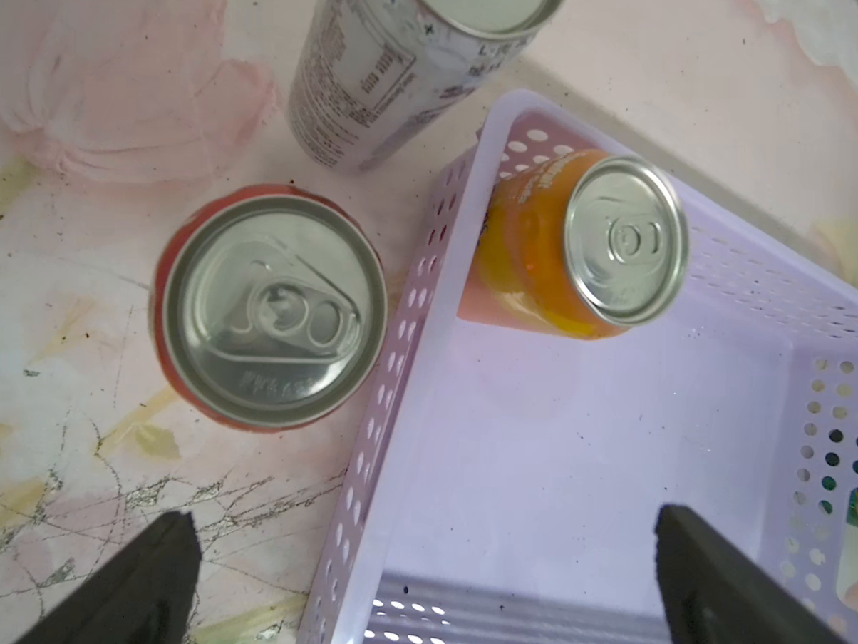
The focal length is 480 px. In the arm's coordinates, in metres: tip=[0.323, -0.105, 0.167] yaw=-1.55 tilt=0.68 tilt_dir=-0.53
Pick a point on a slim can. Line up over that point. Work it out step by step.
Slim can: pixel (270, 286)
Going straight down, the gripper lands at: (306, 406)
Gap right in the image ≈ -0.028 m
Gap up in the image ≈ 0.049 m
Image right, in the arm's axes = (cos(yaw), sin(yaw)) = (cos(-1.55), sin(-1.55)) = (0.021, -1.000)
Image up, in the arm's axes = (-sin(yaw), cos(yaw)) = (1.000, 0.021)
Move = gap right × image right + gap up × image up = -0.028 × (0.021, -1.000) + 0.049 × (1.000, 0.021) = (0.048, 0.029) m
Target = tip + move = (0.323, -0.105) + (0.048, 0.029) = (0.371, -0.076) m
Length of the move = √(0.048² + 0.029²) = 0.056 m
Lined up before moving (within 0.02 m)? 0.056 ≥ 0.02, so no
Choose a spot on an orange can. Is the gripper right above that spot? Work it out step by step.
Orange can: pixel (583, 247)
Going straight down, the gripper lands at: (306, 406)
Gap right in the image ≈ 0.069 m
Gap up in the image ≈ 0.062 m
Image right, in the arm's axes = (cos(yaw), sin(yaw)) = (cos(-1.55), sin(-1.55)) = (0.021, -1.000)
Image up, in the arm's axes = (-sin(yaw), cos(yaw)) = (1.000, 0.021)
Move = gap right × image right + gap up × image up = 0.069 × (0.021, -1.000) + 0.062 × (1.000, 0.021) = (0.063, -0.068) m
Target = tip + move = (0.323, -0.105) + (0.063, -0.068) = (0.386, -0.173) m
Length of the move = √(0.063² + (-0.068)²) = 0.093 m
Lined up (within 0.02 m)? 0.093 ≥ 0.02, so no
